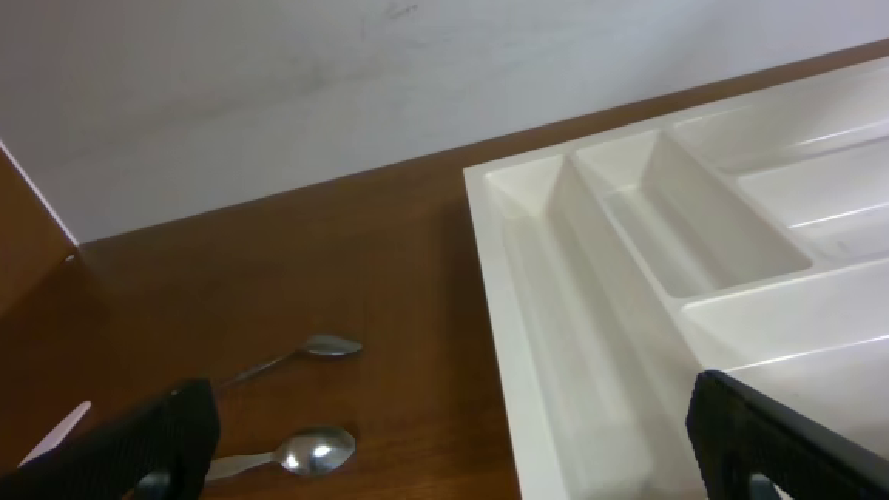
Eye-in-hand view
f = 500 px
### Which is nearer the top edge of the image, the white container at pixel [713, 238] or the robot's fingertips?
The white container at pixel [713, 238].

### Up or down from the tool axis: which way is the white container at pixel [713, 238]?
Down.

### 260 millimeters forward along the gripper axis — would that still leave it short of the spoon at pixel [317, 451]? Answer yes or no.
No.

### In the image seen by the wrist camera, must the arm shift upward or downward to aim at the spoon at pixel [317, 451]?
Down.

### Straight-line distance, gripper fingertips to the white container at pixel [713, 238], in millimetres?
Around 318 millimeters.

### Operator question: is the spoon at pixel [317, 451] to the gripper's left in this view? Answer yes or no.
Yes.

